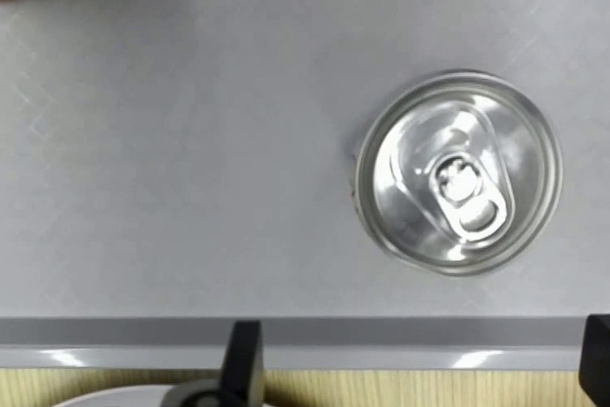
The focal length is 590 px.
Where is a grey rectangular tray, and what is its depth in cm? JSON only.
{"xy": [68, 159], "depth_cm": 26.8}
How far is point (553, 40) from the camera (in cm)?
24.2
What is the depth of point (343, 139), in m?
0.258
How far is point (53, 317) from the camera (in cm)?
28.8
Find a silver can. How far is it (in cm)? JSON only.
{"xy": [458, 159], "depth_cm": 15.7}
